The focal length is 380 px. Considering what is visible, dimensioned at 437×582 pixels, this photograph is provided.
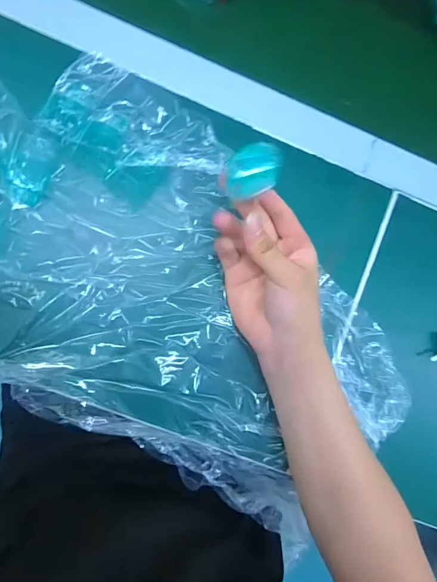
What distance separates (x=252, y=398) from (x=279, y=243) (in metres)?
0.144

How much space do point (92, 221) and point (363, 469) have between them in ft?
1.015

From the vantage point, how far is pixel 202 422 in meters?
0.345

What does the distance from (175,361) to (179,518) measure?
196 millimetres

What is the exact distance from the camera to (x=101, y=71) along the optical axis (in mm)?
325

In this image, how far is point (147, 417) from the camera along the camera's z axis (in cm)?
34.0

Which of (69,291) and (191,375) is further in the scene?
(191,375)

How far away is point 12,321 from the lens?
296mm

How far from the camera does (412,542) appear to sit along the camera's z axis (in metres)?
0.323

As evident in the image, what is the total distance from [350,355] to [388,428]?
2.81 inches

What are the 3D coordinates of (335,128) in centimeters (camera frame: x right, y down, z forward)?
(11.8, -16.4, 37.7)

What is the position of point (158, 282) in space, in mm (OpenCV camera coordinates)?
(-52, -8, 327)

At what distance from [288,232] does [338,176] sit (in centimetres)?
13.4

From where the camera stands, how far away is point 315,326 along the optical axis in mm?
307

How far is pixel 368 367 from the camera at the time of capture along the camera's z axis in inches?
14.39

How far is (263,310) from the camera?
31.3 centimetres

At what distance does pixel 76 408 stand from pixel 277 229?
233 mm

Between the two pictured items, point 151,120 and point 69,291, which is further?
point 151,120

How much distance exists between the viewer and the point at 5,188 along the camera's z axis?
0.318 m

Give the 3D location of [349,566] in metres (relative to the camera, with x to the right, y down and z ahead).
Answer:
(0.106, 0.223, 0.323)

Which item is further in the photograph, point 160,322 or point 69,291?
point 160,322
